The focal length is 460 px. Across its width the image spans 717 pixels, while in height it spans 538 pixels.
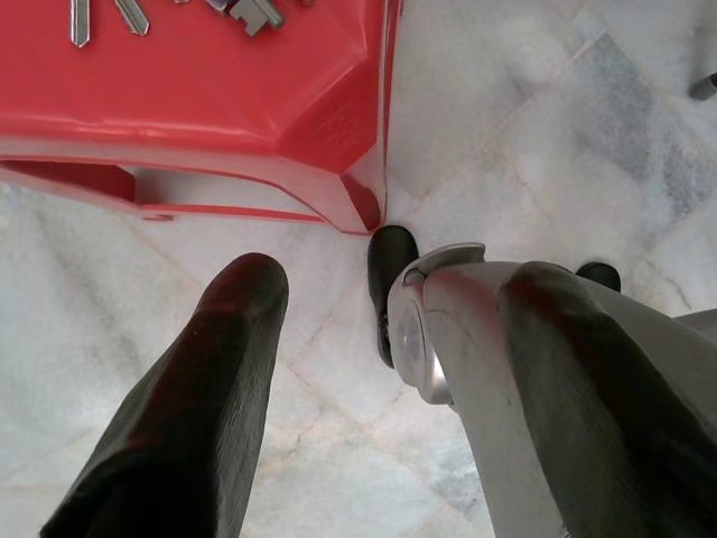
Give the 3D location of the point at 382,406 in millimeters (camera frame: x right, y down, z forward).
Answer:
(27, 192, 647)

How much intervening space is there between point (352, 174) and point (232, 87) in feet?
0.243

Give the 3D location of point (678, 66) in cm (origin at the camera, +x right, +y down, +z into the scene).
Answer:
(42.0, -27.3, 60.5)

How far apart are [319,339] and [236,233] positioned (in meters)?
0.182

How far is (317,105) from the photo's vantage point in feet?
0.578

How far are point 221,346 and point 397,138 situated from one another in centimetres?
57.7

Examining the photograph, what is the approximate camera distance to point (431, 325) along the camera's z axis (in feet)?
0.976

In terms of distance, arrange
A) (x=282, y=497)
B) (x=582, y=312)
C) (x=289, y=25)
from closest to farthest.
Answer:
(x=582, y=312) → (x=289, y=25) → (x=282, y=497)

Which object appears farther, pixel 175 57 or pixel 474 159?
pixel 474 159

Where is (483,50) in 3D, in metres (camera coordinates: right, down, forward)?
(0.158, -0.289, 0.596)

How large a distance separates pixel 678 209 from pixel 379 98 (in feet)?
2.002

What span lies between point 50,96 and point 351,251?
1.518 ft

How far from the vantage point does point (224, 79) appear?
17.2 cm

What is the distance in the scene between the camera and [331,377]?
64.1 cm

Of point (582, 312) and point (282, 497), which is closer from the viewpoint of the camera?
point (582, 312)

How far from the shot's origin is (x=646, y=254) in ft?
2.081

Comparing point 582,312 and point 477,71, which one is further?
point 477,71

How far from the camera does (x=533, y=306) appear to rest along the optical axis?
8.8 cm

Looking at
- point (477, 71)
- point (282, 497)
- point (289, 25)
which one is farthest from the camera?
point (282, 497)

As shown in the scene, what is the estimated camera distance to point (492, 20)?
1.943ft

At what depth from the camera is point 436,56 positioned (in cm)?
59.6

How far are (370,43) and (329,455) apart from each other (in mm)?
600

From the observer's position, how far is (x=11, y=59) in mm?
170
